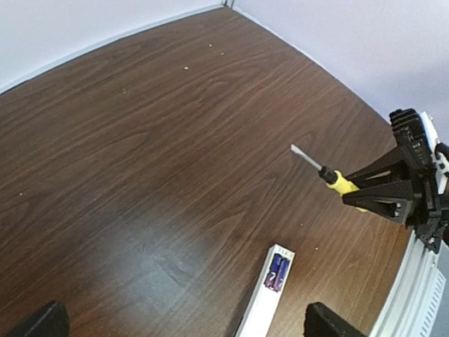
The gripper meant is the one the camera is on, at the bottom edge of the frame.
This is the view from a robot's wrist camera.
find the forward offset of the screwdriver from the fingertips along the gripper's axis
Measure in m. Number only.
0.174
Give the horizontal offset in the image from the fingertips to the screwdriver. Measure in m. Number only. Use signs: + is right.
0.154
